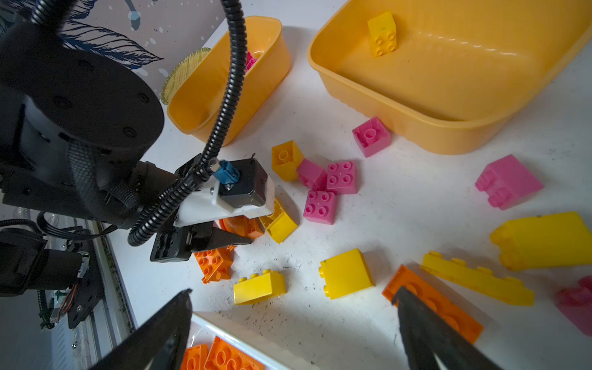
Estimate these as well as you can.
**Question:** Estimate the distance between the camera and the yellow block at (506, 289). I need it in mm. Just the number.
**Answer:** 142

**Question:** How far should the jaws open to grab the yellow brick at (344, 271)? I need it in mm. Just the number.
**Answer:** 40

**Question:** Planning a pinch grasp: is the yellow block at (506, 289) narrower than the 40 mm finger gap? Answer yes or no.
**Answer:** Yes.

